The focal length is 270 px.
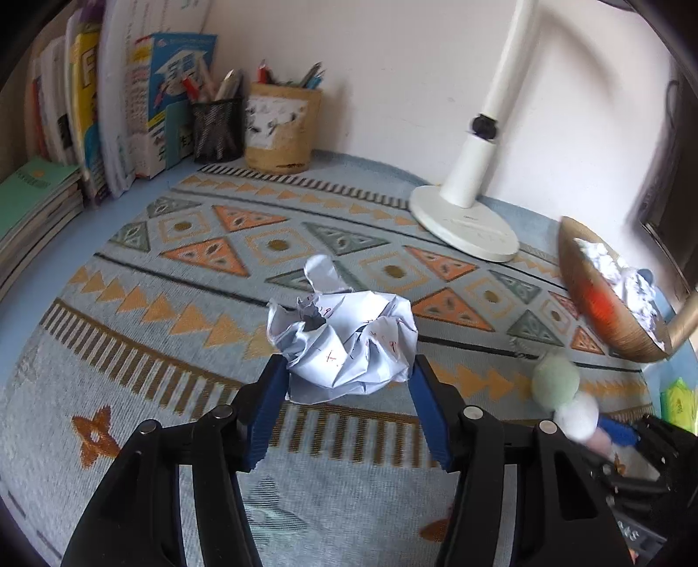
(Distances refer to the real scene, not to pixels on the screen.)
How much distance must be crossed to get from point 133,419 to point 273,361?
0.310 ft

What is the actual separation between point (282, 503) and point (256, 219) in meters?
0.231

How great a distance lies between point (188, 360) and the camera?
0.133 m

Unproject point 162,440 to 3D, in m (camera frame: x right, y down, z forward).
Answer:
(-0.059, 0.048, 0.061)

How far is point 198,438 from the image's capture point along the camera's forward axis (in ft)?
0.203

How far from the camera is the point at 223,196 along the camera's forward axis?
264 millimetres

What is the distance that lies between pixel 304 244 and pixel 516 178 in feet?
1.230

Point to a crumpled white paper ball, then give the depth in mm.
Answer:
[349,345], 100 mm

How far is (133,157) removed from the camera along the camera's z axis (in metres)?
0.241

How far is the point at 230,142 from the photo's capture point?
12.78 inches

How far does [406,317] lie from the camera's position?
0.108m

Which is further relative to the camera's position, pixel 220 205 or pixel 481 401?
pixel 220 205

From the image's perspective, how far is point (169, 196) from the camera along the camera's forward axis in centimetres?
25.0

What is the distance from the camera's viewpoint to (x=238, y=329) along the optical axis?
6.17 inches

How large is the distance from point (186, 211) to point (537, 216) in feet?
1.762

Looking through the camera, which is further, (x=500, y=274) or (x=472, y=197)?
(x=472, y=197)

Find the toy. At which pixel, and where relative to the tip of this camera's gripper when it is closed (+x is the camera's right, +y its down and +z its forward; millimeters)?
(556, 384), offset (151, 32, 10)

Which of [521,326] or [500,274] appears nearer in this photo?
[521,326]

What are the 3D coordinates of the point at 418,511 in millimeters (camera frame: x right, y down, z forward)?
(36, 111, 99)
